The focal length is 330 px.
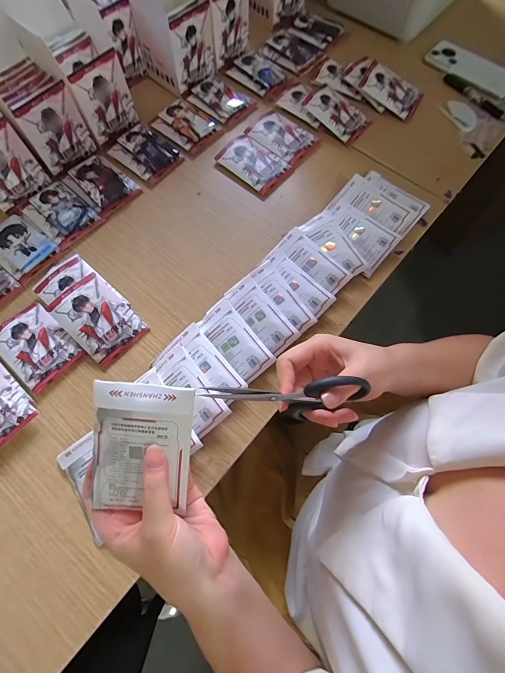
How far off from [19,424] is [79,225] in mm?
272

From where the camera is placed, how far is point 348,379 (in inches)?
9.81

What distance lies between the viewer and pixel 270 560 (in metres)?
0.473

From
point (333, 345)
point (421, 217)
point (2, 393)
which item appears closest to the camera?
point (333, 345)

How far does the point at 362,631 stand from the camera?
21.6 centimetres

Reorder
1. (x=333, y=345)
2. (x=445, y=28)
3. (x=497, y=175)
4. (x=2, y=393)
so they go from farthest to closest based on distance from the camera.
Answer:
(x=497, y=175)
(x=445, y=28)
(x=2, y=393)
(x=333, y=345)

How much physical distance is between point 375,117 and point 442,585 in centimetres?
64.0

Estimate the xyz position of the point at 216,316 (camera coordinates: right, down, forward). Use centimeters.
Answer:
(-4.4, -2.5, 40.4)

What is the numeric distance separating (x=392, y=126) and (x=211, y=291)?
43.4 cm

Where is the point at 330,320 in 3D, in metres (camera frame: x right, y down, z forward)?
(0.101, -0.020, 0.422)

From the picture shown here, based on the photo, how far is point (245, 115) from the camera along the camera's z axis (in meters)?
0.549

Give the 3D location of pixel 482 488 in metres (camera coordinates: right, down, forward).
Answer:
(0.159, 0.106, 0.227)

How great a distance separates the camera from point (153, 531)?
8.66 inches

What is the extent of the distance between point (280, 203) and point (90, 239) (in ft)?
0.920

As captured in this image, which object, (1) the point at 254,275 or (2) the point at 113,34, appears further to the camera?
(2) the point at 113,34

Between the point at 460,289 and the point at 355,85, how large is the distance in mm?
1124

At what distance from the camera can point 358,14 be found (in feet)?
2.114

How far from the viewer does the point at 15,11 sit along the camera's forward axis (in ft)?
1.398

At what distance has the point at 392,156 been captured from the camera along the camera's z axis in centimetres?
51.8

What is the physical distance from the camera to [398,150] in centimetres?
52.4

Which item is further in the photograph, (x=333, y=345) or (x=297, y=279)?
(x=297, y=279)

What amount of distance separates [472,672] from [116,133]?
2.266 feet

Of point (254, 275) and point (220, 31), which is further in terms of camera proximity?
point (220, 31)
